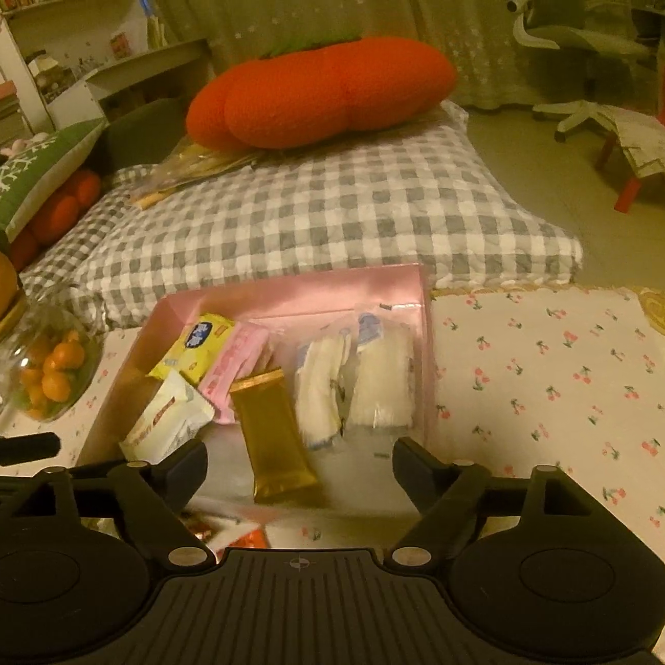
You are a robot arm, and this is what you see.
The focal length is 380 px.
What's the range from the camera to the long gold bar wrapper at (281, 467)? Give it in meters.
0.225 m or so.
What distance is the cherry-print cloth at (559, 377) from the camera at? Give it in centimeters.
The cherry-print cloth at (559, 377) sits about 23.0 cm away.
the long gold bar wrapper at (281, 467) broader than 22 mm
yes
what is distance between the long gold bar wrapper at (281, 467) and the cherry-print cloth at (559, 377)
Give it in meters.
It comes to 0.206 m.
